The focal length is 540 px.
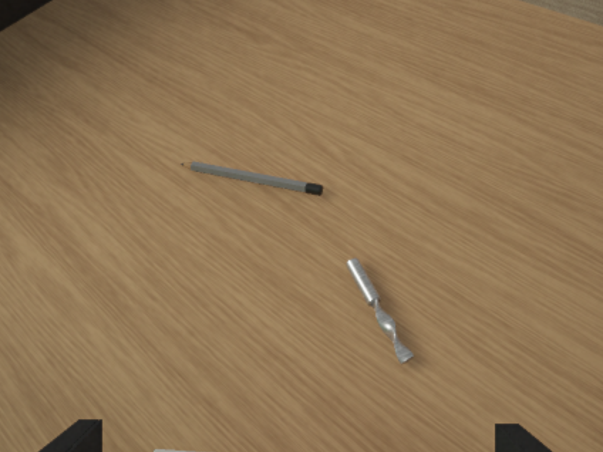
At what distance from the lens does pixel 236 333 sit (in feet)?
1.414

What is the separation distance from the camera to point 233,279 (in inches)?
18.09

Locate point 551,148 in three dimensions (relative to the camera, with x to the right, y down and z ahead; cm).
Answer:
(23.1, -7.2, 49.4)

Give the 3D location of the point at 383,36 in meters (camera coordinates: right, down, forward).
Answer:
(0.096, -0.222, 0.619)

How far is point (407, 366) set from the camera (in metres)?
0.399

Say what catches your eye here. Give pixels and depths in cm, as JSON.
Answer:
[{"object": "pencil", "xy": [256, 178], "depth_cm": 50.8}]

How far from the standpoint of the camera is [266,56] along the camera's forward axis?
62.6cm

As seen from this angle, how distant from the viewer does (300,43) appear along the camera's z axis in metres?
0.631

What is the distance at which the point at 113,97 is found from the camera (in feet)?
2.034

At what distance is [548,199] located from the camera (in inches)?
18.24

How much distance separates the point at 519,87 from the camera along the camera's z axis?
543 mm

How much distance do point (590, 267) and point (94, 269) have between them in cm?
41.8
